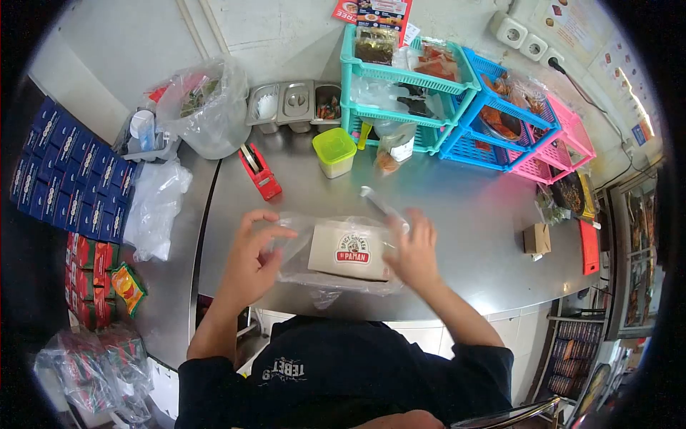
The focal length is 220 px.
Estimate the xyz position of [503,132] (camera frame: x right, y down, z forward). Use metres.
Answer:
(0.454, -0.226, 0.432)

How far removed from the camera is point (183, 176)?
584mm

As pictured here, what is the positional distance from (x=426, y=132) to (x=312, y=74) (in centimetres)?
41.1

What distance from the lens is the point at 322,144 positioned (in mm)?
537

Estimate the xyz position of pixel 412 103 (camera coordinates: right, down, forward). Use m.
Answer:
(0.210, -0.308, 0.519)

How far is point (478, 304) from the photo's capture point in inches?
23.19

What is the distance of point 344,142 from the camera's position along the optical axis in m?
0.540

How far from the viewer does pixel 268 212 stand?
28.4 cm

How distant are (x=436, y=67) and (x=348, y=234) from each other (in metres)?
0.428

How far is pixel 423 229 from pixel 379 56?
0.395m

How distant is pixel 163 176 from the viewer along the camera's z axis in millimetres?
564

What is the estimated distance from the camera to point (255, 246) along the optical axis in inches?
9.87

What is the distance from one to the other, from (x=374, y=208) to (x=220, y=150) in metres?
0.487

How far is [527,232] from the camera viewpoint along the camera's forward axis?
1.811 feet

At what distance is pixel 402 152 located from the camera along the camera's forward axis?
519mm

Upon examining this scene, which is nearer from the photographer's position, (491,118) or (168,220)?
(491,118)

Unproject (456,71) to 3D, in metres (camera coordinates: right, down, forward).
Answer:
(0.283, -0.338, 0.373)

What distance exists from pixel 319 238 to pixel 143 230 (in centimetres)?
57.7

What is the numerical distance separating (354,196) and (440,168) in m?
0.313
